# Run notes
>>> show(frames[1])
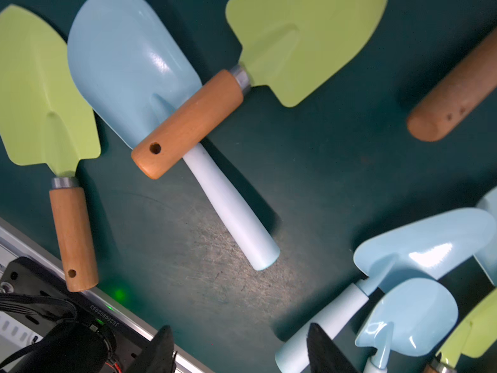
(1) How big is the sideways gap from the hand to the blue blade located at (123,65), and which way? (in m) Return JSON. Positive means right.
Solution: {"right_m": -0.079}
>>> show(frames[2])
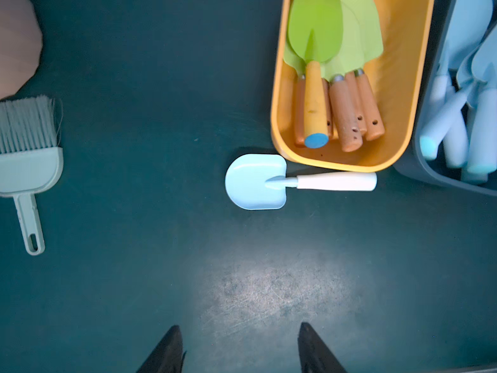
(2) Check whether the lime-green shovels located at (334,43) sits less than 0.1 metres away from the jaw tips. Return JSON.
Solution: {"estimate": false}
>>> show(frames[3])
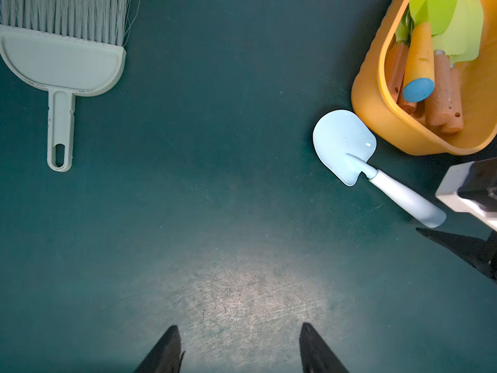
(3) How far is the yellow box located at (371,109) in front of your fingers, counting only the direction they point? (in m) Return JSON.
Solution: {"estimate_m": 0.204}
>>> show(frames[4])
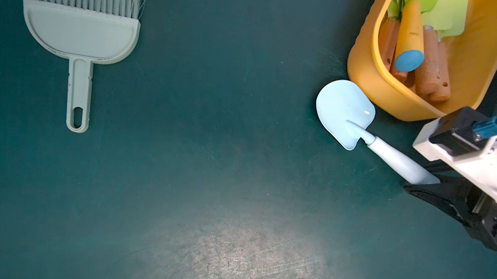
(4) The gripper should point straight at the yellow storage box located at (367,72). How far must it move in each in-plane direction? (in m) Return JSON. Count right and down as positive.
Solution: {"right_m": 0.159, "down_m": -0.069}
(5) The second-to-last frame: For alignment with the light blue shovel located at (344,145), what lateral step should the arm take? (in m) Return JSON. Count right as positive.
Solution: {"right_m": 0.134}
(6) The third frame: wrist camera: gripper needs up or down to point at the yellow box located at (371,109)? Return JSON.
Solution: {"estimate": "up"}
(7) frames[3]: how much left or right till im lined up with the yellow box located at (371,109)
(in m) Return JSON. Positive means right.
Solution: {"right_m": 0.153}
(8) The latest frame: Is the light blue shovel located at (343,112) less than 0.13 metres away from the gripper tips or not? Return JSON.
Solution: {"estimate": false}
